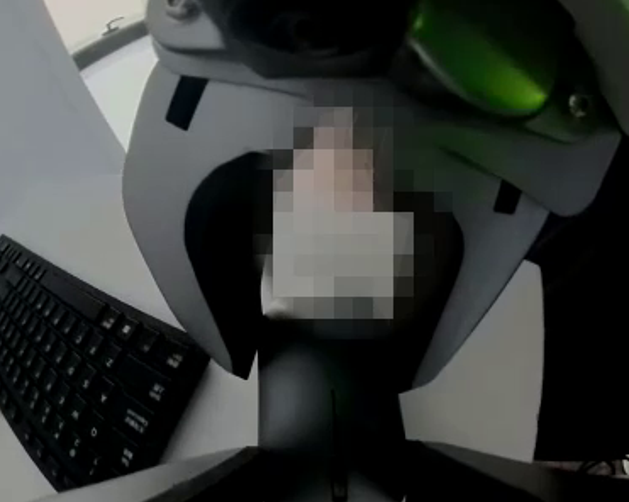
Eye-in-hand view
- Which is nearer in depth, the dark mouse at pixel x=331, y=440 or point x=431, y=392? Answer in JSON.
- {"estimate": "dark mouse at pixel x=331, y=440"}
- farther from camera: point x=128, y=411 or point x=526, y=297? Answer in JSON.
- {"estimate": "point x=526, y=297"}
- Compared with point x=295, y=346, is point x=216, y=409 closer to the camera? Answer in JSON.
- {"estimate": false}
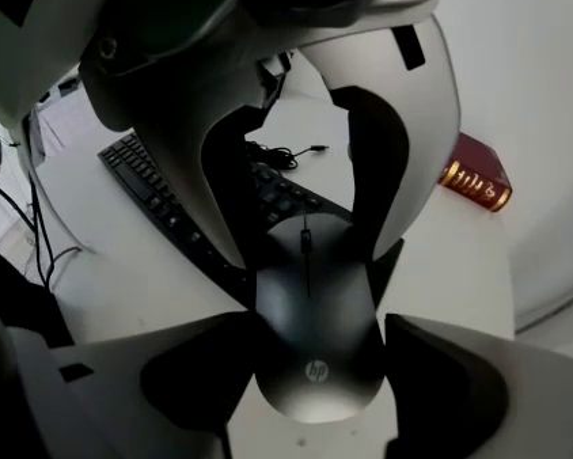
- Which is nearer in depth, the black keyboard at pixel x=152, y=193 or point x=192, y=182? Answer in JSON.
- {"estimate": "point x=192, y=182"}
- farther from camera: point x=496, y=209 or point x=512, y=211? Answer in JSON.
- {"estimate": "point x=512, y=211"}
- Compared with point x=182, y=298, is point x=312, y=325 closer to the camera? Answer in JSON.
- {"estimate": true}
